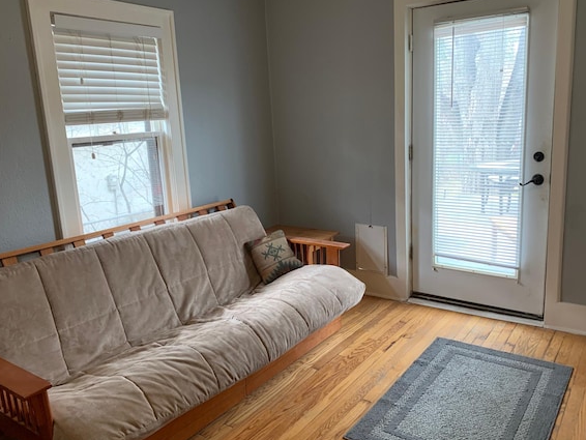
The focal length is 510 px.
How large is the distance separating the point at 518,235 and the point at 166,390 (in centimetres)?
226

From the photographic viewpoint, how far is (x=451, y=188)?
3316 millimetres

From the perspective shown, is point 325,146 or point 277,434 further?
point 325,146

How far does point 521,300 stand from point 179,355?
218 centimetres

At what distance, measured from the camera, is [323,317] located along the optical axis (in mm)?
2784

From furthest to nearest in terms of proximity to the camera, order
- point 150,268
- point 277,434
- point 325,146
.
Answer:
point 325,146 > point 150,268 > point 277,434

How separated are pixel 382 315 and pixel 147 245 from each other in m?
1.63

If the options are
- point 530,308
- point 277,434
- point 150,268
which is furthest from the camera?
point 530,308

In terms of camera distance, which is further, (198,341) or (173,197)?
(173,197)

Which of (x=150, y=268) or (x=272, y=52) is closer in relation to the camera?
(x=150, y=268)

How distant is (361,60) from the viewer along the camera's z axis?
11.4 feet

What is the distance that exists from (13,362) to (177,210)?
139cm

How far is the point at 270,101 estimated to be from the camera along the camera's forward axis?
3.97m

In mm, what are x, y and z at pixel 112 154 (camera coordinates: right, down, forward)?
(-1030, -372, 2914)

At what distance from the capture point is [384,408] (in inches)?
93.6

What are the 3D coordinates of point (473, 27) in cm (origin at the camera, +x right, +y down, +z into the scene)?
(109, -117, 303)

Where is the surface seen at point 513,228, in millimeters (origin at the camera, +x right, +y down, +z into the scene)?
(1367, 51, 3116)

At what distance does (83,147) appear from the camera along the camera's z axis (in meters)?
2.76

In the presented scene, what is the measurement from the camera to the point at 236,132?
12.0 ft

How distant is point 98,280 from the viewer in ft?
8.07

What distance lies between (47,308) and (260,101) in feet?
7.31

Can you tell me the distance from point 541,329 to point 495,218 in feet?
2.37

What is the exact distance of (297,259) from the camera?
3.29 meters
